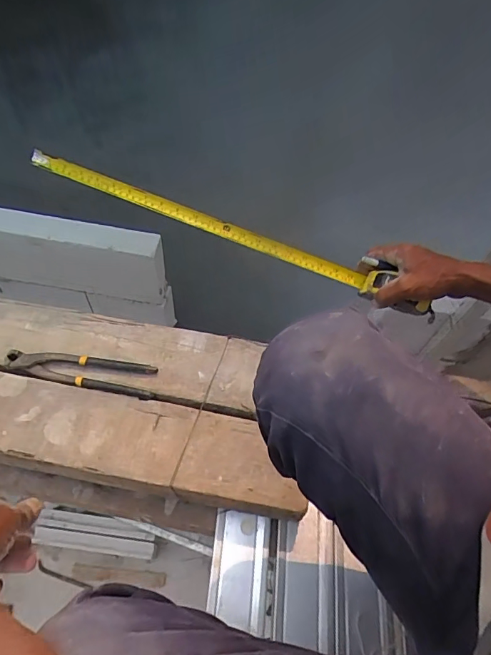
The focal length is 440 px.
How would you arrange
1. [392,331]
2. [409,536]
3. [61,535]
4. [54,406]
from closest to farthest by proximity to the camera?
[409,536], [54,406], [392,331], [61,535]

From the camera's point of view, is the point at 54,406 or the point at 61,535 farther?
the point at 61,535

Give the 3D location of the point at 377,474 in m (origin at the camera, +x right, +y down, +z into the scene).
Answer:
(0.094, 0.105, 0.314)

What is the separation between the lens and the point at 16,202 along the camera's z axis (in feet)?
5.901

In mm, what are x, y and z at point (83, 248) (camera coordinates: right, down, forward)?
(-380, -185, 1034)

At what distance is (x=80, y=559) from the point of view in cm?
221.4

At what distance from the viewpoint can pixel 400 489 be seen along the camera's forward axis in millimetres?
316

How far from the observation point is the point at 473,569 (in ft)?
1.110

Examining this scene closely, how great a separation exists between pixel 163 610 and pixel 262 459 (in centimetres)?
29.2

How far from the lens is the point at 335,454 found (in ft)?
1.012

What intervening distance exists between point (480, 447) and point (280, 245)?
39.8cm

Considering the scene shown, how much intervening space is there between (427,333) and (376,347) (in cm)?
80.9

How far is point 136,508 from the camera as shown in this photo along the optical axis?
2.182ft

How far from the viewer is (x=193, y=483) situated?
56.9 centimetres

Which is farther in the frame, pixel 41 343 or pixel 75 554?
pixel 75 554

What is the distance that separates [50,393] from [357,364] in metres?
0.480

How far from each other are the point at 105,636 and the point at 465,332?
3.004ft

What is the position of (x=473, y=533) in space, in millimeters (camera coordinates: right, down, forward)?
(172, 155, 332)

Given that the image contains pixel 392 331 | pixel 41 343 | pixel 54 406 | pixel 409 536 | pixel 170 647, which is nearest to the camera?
pixel 170 647

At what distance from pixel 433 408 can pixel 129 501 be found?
0.506 m

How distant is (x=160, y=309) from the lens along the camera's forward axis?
123.4 centimetres

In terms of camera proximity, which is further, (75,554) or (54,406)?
(75,554)

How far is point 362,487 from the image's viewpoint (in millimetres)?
318
